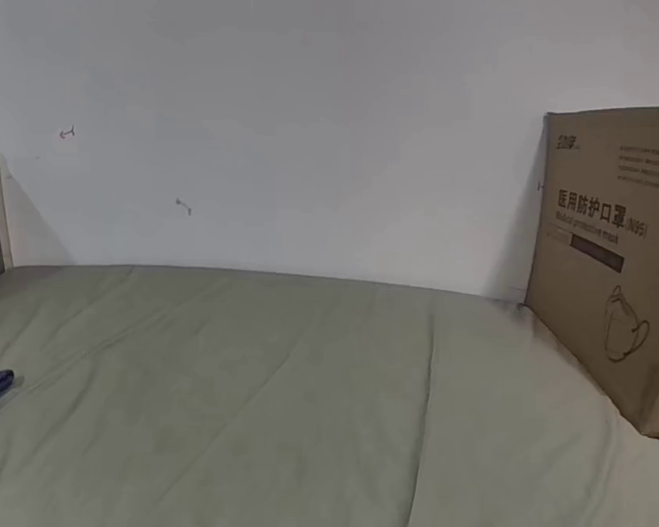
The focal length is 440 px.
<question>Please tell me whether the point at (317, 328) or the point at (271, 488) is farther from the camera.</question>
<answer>point at (317, 328)</answer>
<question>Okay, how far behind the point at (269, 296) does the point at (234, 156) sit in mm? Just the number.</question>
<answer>157</answer>
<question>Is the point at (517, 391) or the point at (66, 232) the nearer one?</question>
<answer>point at (517, 391)</answer>
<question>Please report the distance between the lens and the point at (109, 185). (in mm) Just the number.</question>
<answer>1097</answer>
